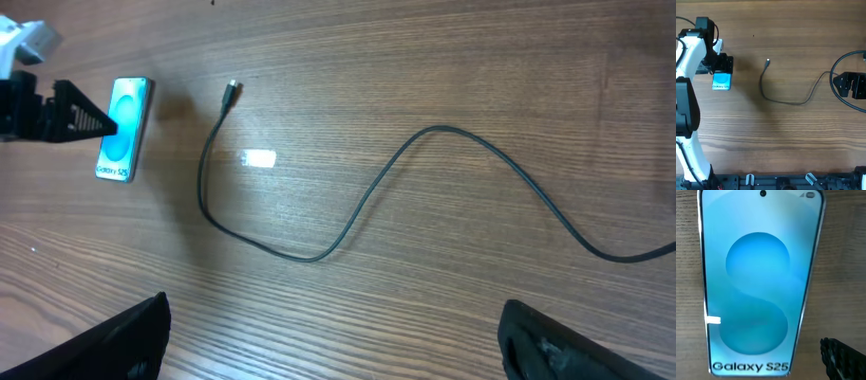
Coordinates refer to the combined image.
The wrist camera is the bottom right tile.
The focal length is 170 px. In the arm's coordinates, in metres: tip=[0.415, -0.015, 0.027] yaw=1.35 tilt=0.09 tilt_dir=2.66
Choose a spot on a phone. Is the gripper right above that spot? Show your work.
Phone: at (746, 345)
Going straight down, the gripper lands at: (748, 317)
Offset right in the picture: about -0.001 m
Offset up in the picture: about -0.026 m
Picture right, in the arm's axes = (cos(yaw), sin(yaw)) = (cos(1.35), sin(1.35)) = (0.219, 0.976)
Picture up, in the arm's axes = (-sin(yaw), cos(yaw)) = (-0.976, 0.219)
Move = offset right * picture right + offset up * picture up = -0.001 * (0.219, 0.976) + (-0.026) * (-0.976, 0.219) = (0.025, -0.007) m
Target = tip + move = (0.415, -0.015) + (0.025, -0.007) = (0.440, -0.022) m
Distance to move = sqrt(0.025^2 + (-0.007)^2) = 0.026 m
Lined up (within 0.02 m)? 0.026 >= 0.02, so no
